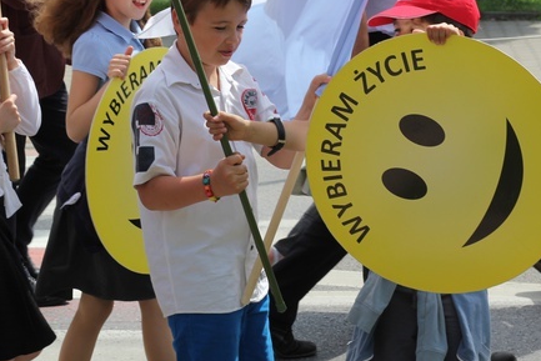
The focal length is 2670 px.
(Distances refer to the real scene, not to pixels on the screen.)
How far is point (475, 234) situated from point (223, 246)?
0.69 metres

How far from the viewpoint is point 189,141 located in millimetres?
7047

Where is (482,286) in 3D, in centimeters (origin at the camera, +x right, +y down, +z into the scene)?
(55, 27, 690)

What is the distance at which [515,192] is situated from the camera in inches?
269

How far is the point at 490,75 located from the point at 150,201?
93 centimetres

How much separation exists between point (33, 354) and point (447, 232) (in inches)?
78.3

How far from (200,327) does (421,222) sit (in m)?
0.64

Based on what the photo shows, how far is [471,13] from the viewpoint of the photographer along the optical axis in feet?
24.1

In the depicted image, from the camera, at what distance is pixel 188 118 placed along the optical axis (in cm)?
703

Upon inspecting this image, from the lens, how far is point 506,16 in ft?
99.0

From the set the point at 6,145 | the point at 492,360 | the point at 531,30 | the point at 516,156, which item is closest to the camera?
the point at 516,156

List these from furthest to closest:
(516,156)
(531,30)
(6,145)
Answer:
(531,30) > (6,145) > (516,156)

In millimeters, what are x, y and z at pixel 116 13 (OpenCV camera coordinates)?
(-543, -592, 9421)

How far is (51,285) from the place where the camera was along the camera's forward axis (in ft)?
30.0

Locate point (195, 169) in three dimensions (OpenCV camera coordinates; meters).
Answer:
(-0.20, -0.03, 7.06)

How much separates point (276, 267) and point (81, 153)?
177 cm

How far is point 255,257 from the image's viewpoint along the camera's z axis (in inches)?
285

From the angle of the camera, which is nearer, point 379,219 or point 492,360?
point 379,219

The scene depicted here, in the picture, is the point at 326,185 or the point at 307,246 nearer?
the point at 326,185

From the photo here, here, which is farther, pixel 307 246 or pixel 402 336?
pixel 307 246

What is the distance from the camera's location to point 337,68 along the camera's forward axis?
7.76 metres

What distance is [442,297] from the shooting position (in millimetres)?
7367

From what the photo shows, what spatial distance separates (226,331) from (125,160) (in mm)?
1684
